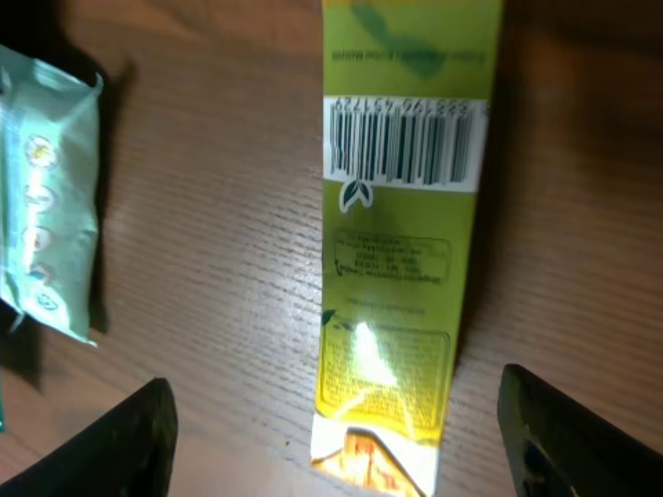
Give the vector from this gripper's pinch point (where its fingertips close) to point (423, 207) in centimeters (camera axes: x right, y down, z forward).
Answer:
(2.7, -4.6, 2.9)

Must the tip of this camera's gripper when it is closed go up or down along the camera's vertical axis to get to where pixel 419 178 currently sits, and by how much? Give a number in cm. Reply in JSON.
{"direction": "up", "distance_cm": 5.3}

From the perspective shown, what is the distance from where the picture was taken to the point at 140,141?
188 mm

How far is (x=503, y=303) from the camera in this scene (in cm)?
15.8

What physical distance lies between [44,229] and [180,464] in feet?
0.451

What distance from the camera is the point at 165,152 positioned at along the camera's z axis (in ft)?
0.607

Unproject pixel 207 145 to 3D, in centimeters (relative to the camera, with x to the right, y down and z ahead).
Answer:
(-4.9, -4.1, 17.8)

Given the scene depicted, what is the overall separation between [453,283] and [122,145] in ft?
0.491

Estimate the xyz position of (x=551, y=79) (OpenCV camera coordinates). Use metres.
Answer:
(0.067, -0.051, 0.135)

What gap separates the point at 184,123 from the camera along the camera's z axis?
17.9 centimetres

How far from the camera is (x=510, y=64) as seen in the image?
13.7 centimetres

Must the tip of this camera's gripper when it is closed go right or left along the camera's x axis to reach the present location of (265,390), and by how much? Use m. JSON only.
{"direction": "left", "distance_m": 0.028}

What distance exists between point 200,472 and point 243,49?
20.5cm

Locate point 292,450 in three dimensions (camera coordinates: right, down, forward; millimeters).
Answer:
(-18, 94, 207)

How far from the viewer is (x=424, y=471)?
148 millimetres

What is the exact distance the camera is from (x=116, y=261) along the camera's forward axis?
0.210 m

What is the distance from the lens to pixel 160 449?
0.082 m

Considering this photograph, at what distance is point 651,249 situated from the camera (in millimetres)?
139

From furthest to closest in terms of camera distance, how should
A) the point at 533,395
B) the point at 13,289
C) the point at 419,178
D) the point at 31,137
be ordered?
the point at 13,289
the point at 31,137
the point at 419,178
the point at 533,395

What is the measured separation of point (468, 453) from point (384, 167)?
124 mm

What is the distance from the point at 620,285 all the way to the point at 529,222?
3.5cm

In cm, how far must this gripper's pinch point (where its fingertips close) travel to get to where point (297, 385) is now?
10.5

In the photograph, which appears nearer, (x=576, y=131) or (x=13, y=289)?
(x=576, y=131)

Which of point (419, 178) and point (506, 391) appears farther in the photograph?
point (419, 178)

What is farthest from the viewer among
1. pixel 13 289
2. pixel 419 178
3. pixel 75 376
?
pixel 75 376

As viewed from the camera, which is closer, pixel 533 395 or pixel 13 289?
pixel 533 395

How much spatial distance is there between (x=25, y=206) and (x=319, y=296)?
0.126m
